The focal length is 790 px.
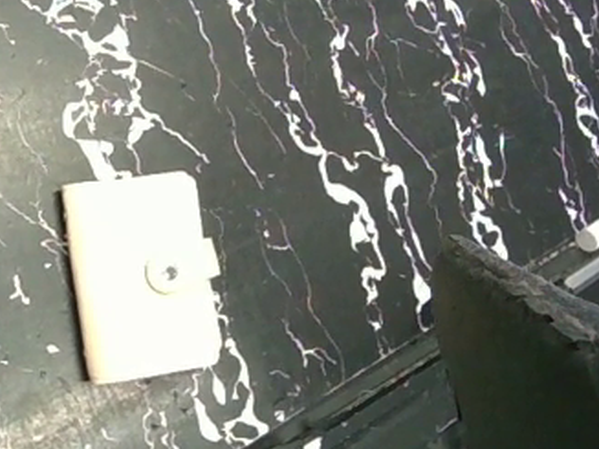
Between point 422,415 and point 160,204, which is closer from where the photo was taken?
point 160,204

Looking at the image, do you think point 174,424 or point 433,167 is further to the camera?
point 433,167

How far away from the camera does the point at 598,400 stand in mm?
94

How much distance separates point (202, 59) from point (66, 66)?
86 millimetres

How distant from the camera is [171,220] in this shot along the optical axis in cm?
43.2

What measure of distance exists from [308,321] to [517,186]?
21.4 cm

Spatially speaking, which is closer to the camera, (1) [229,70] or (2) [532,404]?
(2) [532,404]

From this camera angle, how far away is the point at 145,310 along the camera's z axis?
0.416 m

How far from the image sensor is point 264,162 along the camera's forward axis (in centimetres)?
48.9

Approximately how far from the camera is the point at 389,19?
562mm

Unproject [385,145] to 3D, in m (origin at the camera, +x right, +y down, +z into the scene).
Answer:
(0.057, -0.054, 0.545)

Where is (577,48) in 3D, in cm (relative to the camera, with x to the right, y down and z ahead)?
(22.8, -14.7, 67.5)

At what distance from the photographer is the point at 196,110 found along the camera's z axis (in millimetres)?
467

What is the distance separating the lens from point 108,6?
17.44 inches

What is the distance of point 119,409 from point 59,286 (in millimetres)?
72

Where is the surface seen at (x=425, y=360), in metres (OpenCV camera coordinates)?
(0.080, 0.087, 0.540)

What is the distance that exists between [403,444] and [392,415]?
20mm

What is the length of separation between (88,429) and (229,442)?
83 mm

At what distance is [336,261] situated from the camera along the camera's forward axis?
510 millimetres

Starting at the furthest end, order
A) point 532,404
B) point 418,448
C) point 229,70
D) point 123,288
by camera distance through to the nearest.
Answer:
1. point 418,448
2. point 229,70
3. point 123,288
4. point 532,404

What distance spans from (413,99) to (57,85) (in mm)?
256

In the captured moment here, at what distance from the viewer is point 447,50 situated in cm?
59.1

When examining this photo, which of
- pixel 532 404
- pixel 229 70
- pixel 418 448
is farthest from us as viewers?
pixel 418 448
